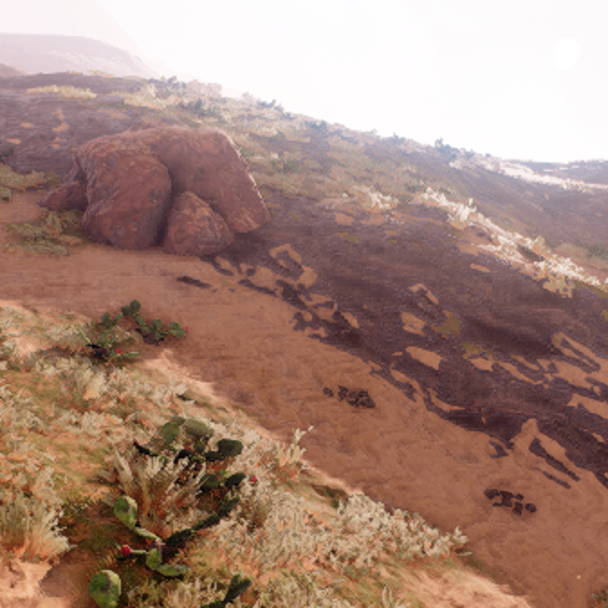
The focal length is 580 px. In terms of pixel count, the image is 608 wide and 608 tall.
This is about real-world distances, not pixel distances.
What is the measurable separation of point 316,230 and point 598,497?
8.71m

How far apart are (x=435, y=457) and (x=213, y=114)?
57.6 feet

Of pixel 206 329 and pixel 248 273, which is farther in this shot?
pixel 248 273

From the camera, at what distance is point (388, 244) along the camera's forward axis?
13.3 metres

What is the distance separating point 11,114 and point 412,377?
14522 millimetres

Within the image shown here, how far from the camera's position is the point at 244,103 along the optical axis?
1076 inches

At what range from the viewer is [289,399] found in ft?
25.1

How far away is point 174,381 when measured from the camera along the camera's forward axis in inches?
277

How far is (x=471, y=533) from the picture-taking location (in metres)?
5.55

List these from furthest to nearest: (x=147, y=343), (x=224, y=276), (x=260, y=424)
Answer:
1. (x=224, y=276)
2. (x=147, y=343)
3. (x=260, y=424)

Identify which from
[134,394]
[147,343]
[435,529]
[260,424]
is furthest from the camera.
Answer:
[147,343]

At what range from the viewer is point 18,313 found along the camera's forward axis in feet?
25.1

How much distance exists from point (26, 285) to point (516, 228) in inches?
655

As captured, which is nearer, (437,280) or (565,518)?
(565,518)

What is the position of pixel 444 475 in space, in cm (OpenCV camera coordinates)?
(174, 212, 675)

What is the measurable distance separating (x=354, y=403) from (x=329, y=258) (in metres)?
5.13

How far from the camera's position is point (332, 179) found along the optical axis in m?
18.6

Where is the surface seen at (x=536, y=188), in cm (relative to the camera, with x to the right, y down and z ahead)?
(1011, -494, 2475)

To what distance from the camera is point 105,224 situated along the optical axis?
39.3ft

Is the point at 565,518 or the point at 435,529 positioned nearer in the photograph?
the point at 435,529

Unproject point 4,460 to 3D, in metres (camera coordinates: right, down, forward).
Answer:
(-1.98, 1.09, 4.14)

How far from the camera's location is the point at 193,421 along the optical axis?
221 inches

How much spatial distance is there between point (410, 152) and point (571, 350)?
1509 centimetres
